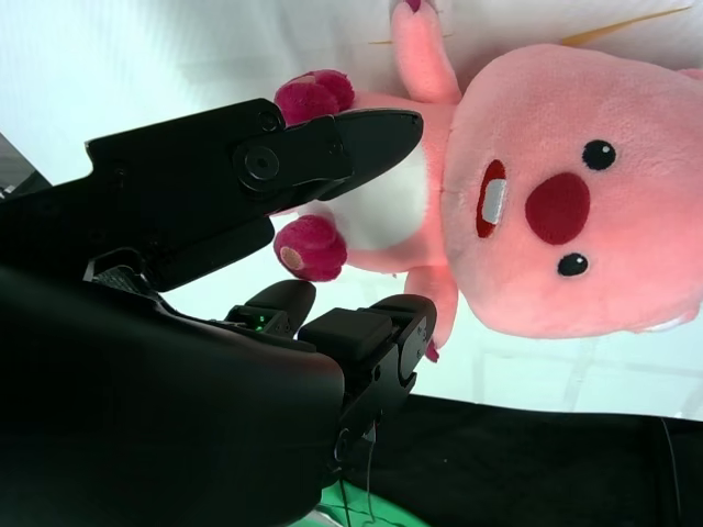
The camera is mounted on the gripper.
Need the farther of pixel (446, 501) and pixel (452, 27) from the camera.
pixel (446, 501)
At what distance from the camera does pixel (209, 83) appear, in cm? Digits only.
23.4
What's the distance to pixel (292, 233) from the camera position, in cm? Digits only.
17.0
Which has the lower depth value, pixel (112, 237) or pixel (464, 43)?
pixel (112, 237)
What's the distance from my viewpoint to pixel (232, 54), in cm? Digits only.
21.6
